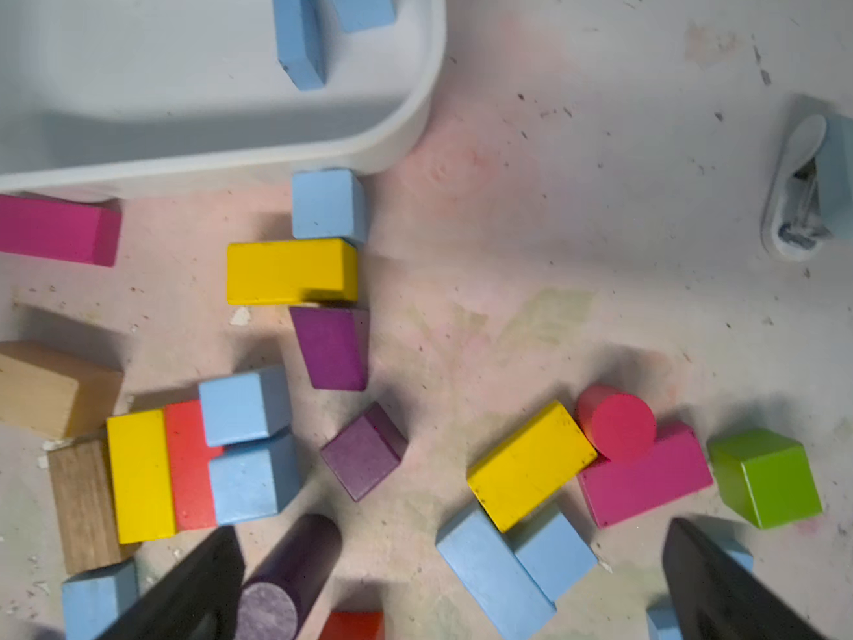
Which way should the camera pan to bring the white tray near (78, 71) to the centre of the view, left or right?
Answer: left
After flipping this image so left swaps with right, is the white tray near (78, 71) on the left or right?
Answer: right
